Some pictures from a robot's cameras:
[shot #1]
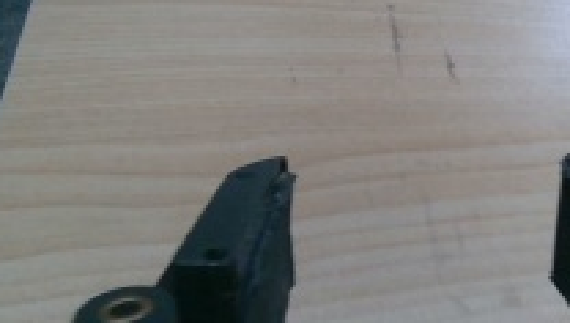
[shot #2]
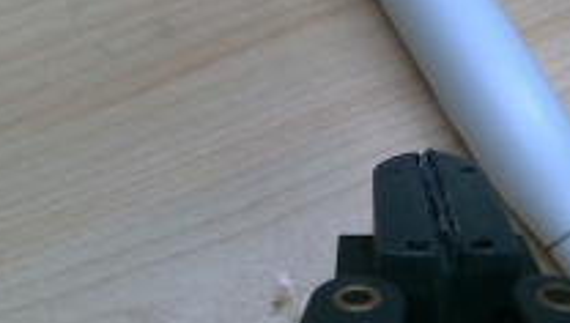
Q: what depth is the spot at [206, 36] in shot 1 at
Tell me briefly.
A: The spot at [206, 36] in shot 1 sits about 24.9 centimeters away.
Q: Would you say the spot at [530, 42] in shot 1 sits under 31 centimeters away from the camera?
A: Yep.
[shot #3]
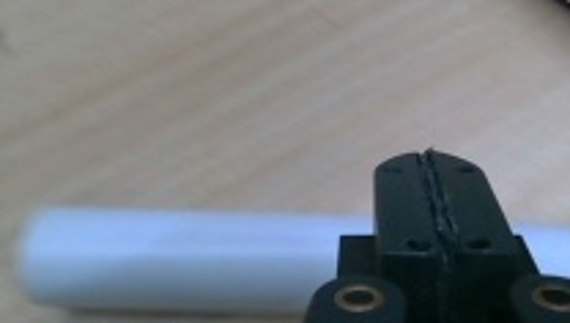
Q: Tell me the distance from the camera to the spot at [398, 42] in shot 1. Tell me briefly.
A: About 24.5 centimeters.
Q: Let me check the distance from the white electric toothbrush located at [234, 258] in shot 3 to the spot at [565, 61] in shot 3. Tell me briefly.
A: Estimated: 12.5 centimeters.
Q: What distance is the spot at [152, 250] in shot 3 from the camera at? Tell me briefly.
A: Somewhere near 15.1 centimeters.
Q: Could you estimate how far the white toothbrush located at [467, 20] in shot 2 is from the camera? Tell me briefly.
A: Estimated at 13.9 centimeters.
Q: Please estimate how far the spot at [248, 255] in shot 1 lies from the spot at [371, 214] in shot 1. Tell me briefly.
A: Just about 12.3 centimeters.
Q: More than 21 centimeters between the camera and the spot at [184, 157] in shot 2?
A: Nope.
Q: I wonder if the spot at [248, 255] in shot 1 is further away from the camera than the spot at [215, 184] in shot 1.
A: Nope.
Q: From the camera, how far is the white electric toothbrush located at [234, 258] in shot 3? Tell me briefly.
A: Roughly 14.9 centimeters.
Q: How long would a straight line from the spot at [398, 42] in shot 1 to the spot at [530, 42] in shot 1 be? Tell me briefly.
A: Approximately 5.7 centimeters.
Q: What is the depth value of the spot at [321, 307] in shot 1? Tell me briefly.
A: About 17.6 centimeters from the camera.
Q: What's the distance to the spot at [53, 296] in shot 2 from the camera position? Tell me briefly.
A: Around 13.8 centimeters.
